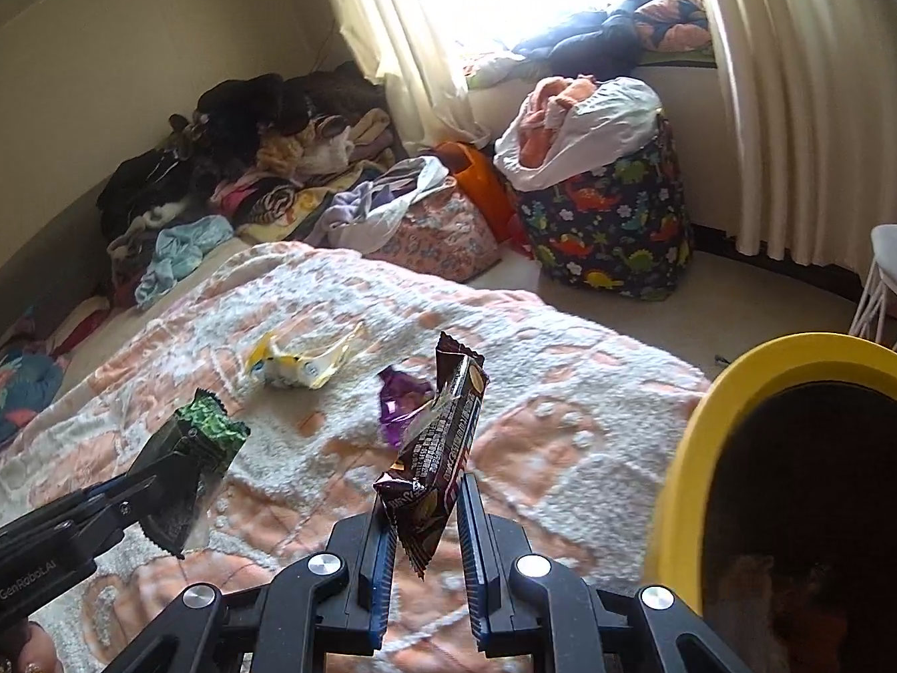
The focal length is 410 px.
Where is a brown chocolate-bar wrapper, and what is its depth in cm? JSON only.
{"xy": [417, 488], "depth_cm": 9.9}
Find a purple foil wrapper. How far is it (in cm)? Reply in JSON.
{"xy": [402, 394], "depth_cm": 23.6}
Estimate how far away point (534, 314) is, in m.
0.313
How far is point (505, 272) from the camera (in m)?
1.396
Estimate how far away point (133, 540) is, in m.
0.243
